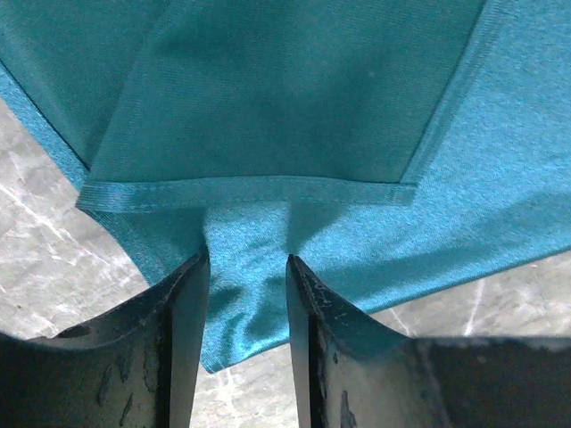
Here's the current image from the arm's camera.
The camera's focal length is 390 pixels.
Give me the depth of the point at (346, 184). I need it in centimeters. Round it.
I'd say 14 cm.
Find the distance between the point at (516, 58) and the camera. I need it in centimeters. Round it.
It's roughly 12 cm from the lens.
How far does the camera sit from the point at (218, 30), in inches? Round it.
Its depth is about 4 in.
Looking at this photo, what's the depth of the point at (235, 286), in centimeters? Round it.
16 cm.
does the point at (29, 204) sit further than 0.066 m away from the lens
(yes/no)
Yes
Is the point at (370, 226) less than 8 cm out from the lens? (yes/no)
No
